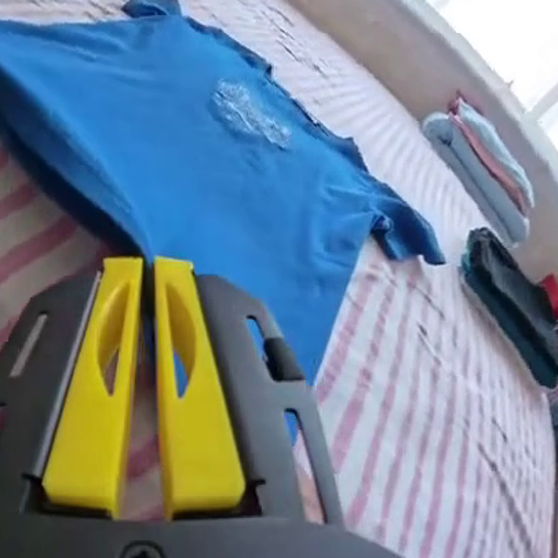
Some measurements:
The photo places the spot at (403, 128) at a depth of 168.9 centimetres.
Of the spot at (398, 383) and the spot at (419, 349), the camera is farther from the spot at (419, 349).
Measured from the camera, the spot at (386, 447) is 43.6 centimetres away.
